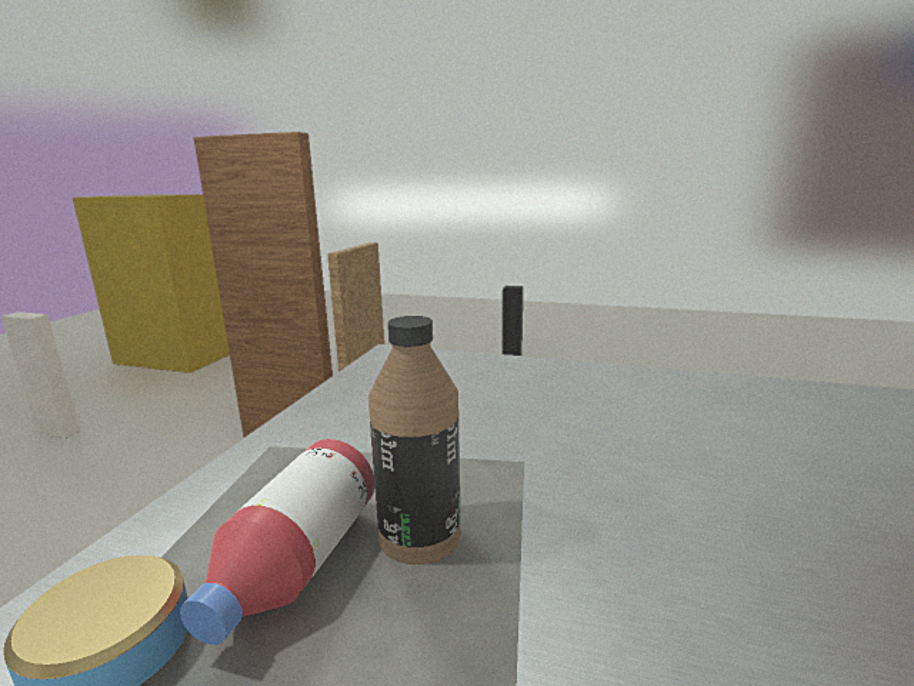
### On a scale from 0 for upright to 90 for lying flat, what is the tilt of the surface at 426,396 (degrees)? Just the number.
29

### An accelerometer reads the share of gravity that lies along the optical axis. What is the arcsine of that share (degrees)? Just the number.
18

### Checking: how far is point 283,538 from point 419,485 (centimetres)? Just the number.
9.0

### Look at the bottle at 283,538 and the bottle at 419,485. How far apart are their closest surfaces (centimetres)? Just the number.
1.0

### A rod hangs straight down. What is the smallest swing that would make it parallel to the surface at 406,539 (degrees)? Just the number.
0

